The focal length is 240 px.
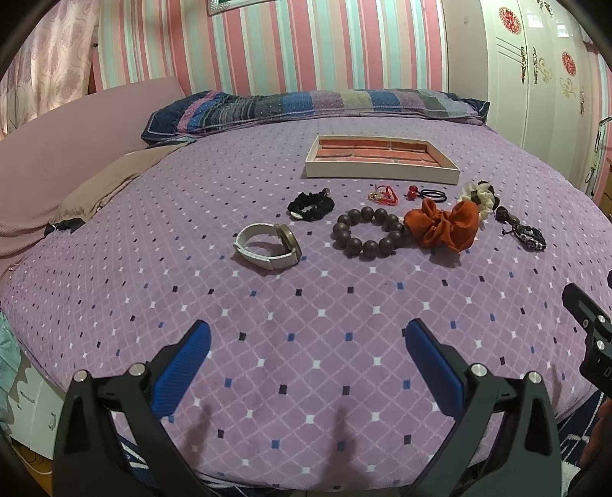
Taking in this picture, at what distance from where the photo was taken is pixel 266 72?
57.95 inches

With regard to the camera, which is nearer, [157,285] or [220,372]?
[220,372]

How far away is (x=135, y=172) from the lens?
2.503ft

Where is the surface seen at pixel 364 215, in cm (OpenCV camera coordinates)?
(8.2, -5.1, 32.5)

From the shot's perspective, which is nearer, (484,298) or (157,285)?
(484,298)

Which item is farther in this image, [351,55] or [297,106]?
[351,55]

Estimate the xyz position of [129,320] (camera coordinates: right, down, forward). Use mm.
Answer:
(-227, 88, 229)

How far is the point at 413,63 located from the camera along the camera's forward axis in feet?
4.28

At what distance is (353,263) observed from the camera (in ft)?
0.87

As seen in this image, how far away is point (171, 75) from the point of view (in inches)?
55.42

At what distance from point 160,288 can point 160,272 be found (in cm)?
3.1

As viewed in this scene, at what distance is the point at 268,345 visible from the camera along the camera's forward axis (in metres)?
0.21

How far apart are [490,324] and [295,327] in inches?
8.20

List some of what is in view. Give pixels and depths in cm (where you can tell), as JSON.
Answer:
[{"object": "black scrunchie", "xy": [312, 206]}, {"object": "white watch", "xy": [268, 246], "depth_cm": 30.8}, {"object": "purple bedspread", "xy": [306, 306], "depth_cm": 23.3}, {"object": "dark bead bracelet", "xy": [367, 231]}, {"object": "tan cloth", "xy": [111, 179], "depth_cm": 71.3}, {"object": "orange scrunchie", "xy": [444, 223], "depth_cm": 24.1}]

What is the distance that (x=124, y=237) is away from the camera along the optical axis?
1.217 feet

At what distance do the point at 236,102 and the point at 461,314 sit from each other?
1695mm

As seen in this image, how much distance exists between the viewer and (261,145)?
76.2 cm

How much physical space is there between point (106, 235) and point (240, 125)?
1.02m
